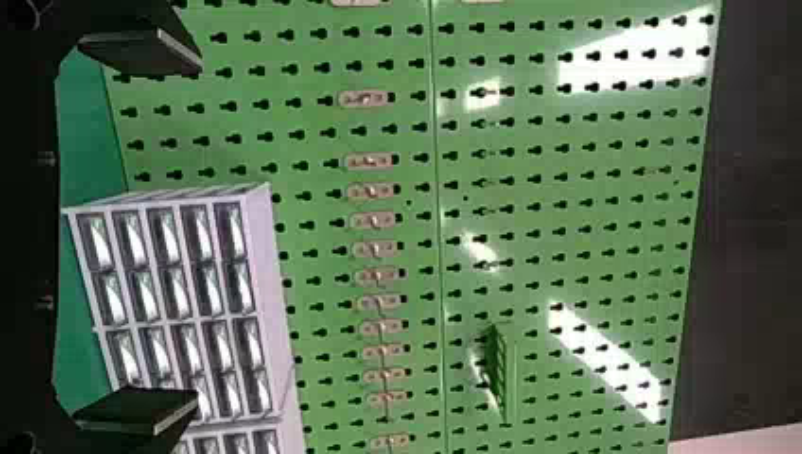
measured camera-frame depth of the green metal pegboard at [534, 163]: 70.5 cm
